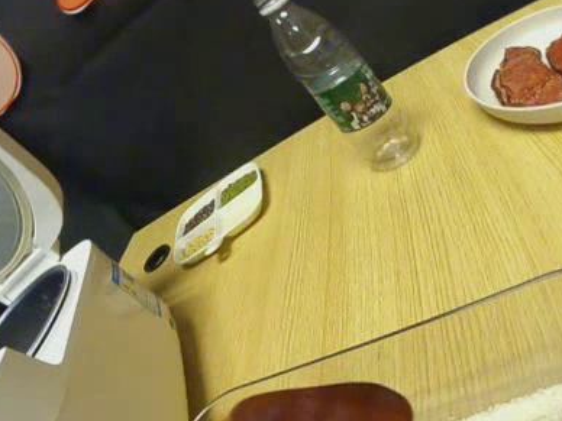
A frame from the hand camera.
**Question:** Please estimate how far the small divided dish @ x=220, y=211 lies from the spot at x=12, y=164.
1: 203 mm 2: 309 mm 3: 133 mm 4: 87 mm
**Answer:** 2

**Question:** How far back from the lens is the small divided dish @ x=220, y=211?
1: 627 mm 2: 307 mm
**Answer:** 1

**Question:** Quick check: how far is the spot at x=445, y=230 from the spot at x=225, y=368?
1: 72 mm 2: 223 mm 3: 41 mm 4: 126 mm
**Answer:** 2

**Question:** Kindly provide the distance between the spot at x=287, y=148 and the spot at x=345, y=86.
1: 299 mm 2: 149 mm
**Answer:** 1

